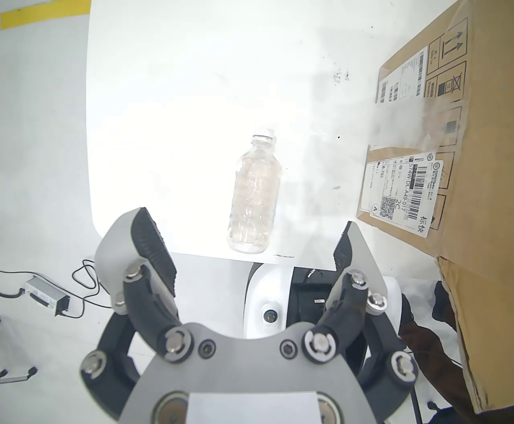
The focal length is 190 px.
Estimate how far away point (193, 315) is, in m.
1.095
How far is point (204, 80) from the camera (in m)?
0.289
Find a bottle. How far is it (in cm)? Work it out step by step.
Position in the image: (258, 171)
Endpoints: (234, 188), (277, 193)
Size in the image = √((277 - 234)² + (193 - 188)²) = 43 px
Actual size ≈ 6.4 cm
Distance from the camera = focal length × actual size / size in the image = 190 × 6.4 / 43 = 28.3 cm
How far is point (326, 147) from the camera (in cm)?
30.1
